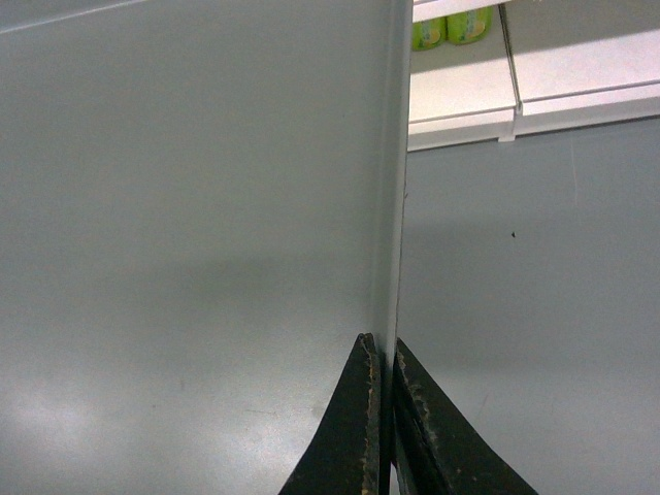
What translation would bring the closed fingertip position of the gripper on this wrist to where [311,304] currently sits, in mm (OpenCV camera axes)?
(-16, -8, 14)

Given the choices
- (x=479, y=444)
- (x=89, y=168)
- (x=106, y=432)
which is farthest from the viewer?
(x=89, y=168)

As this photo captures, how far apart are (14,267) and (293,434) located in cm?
12.3

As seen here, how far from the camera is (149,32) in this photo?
174 mm

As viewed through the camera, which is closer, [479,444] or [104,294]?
[479,444]

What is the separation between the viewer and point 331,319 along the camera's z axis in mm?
112

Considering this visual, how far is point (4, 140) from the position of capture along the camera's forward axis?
177 mm

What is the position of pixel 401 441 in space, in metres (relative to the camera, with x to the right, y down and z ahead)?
(0.013, 0.038, 0.082)

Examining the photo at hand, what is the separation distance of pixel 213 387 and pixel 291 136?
8.2 centimetres

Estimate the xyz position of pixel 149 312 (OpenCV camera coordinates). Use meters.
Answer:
(-0.059, 0.019, 0.128)

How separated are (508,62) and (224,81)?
0.955 m

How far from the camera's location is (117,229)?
0.469ft

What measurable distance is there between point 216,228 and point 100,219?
48 millimetres

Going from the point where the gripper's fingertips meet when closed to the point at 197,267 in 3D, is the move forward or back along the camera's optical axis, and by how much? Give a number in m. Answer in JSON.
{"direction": "forward", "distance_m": 0.029}

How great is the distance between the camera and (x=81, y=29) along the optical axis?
18.7cm

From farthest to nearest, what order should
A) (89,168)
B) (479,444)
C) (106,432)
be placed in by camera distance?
(89,168)
(106,432)
(479,444)

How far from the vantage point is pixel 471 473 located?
0.200 feet

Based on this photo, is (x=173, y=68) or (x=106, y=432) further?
(x=173, y=68)

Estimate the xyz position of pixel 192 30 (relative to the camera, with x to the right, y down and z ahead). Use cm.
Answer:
(-5.9, -9.1, 16.7)

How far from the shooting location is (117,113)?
0.163m

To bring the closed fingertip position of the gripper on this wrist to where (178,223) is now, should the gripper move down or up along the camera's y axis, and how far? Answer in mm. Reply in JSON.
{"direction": "up", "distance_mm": 33}

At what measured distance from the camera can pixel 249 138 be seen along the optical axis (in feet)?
0.465

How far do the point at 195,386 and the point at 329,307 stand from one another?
44 mm

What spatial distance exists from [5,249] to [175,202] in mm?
73

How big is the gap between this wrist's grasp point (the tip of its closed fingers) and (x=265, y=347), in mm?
32

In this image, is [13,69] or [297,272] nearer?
[297,272]

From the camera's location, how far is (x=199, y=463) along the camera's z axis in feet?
0.356
